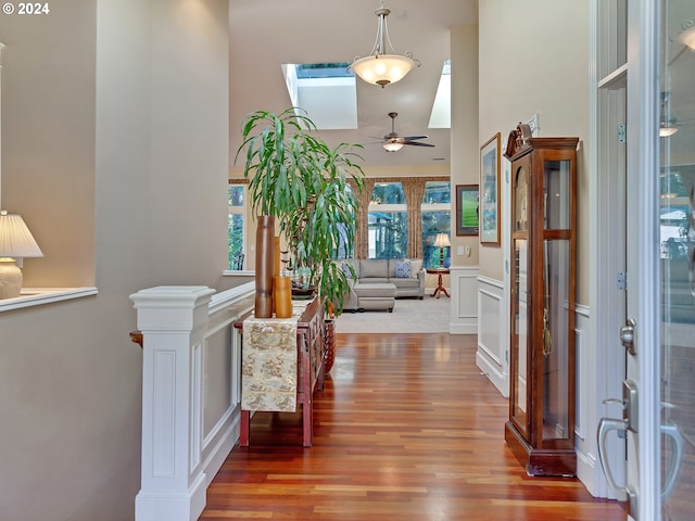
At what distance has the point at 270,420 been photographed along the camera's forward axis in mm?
2947

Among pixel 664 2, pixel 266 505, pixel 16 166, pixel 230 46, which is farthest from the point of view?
pixel 230 46

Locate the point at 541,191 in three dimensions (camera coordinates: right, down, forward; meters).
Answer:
(1.00, -0.35, 2.24)

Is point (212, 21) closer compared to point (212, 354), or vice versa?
point (212, 354)

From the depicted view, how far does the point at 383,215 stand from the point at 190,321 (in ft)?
32.7

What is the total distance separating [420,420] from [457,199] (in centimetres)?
381

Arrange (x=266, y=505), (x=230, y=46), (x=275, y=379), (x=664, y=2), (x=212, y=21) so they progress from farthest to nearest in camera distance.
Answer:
(x=230, y=46) → (x=212, y=21) → (x=275, y=379) → (x=266, y=505) → (x=664, y=2)

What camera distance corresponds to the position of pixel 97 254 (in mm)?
3070

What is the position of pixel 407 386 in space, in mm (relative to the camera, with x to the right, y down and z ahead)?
(507, 1064, 3670)

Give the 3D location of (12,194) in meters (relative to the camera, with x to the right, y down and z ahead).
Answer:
(-2.34, -0.46, 3.04)

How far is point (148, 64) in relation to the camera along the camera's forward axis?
12.5ft

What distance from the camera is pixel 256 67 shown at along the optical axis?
21.9 feet

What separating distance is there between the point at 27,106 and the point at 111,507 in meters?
2.85

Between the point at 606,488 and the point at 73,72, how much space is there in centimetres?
405

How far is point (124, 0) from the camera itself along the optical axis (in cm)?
341

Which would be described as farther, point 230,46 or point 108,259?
point 230,46

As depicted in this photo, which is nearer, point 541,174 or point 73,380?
point 541,174

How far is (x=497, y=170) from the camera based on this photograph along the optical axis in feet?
12.8

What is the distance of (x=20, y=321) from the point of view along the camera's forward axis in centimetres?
228

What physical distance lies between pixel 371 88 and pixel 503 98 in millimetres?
4537

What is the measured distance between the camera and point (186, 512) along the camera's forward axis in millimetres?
1758

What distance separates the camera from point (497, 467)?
7.60 ft

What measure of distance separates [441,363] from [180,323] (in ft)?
10.6
